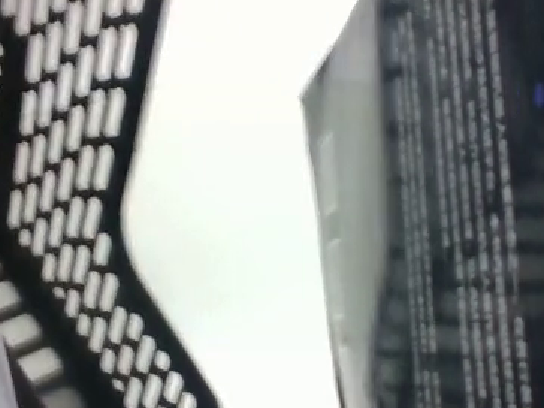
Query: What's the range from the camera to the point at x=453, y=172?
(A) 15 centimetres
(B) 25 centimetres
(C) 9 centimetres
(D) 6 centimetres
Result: (A)
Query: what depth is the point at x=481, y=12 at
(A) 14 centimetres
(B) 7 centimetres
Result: (A)
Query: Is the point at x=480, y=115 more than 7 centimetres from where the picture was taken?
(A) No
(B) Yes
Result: (B)
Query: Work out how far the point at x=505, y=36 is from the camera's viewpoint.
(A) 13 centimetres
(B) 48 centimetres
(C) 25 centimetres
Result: (A)
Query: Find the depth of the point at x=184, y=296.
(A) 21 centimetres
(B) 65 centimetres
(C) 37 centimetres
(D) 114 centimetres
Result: (B)
